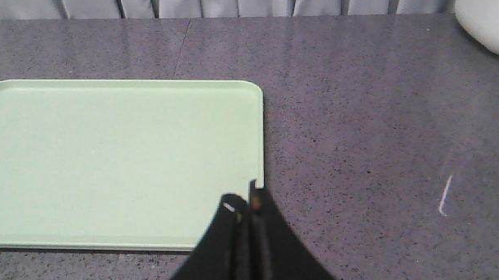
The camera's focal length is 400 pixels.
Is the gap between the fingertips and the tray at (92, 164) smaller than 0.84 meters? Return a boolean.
True
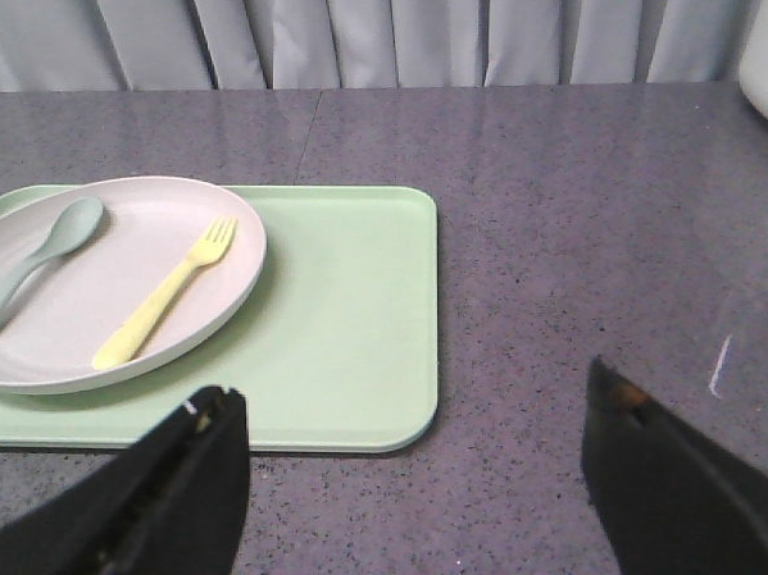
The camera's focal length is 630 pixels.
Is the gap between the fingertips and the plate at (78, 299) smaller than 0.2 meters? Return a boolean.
False
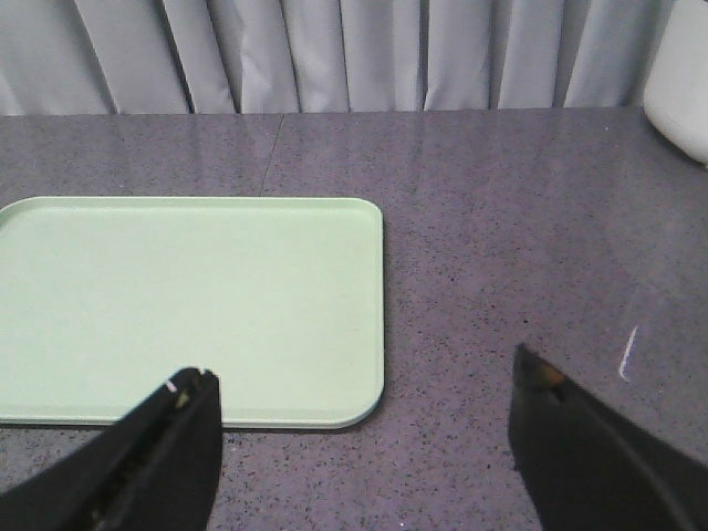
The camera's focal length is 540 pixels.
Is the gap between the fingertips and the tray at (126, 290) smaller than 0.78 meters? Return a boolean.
True
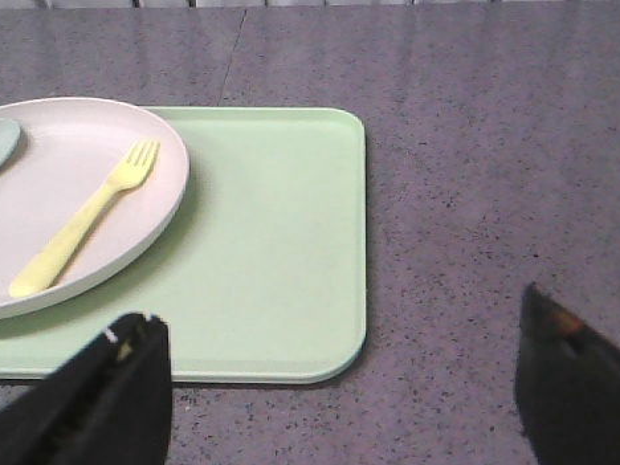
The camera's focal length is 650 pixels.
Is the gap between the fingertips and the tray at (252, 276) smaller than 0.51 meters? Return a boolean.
True
